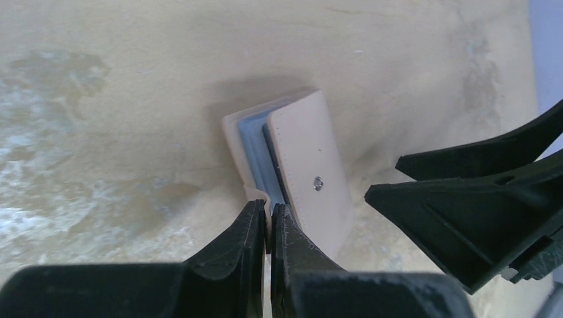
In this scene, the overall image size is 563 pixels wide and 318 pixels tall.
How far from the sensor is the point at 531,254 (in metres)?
0.16

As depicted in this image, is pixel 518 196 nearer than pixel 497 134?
Yes

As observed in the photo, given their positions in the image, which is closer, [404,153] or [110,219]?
[110,219]

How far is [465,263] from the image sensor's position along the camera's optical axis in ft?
0.55

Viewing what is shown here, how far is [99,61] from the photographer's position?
14.6 cm

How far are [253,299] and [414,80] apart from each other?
261mm

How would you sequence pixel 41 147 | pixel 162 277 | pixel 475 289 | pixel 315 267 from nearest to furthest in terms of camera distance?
pixel 162 277
pixel 315 267
pixel 41 147
pixel 475 289

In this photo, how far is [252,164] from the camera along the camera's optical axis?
0.16 m

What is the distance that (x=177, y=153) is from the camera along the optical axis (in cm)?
16.9

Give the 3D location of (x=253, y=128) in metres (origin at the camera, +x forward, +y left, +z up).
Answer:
(0.154, 0.018, 0.018)

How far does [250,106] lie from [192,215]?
79 millimetres

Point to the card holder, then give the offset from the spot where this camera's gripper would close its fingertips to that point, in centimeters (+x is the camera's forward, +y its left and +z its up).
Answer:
[312, 172], offset (2.2, -2.4, 1.8)

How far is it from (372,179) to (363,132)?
43 millimetres

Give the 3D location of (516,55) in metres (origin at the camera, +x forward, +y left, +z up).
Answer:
(0.375, -0.307, 0.142)

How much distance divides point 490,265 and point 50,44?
0.840ft

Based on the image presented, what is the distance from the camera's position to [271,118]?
14.9cm

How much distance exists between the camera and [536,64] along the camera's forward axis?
1.340 ft

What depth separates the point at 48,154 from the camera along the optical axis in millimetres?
139
